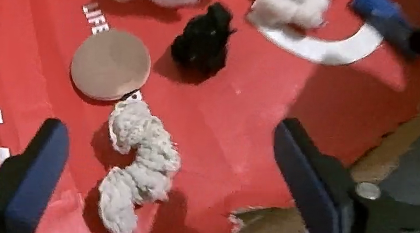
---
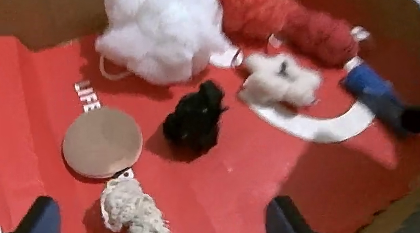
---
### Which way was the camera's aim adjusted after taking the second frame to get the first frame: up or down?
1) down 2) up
1

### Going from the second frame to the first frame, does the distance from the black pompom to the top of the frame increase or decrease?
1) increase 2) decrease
2

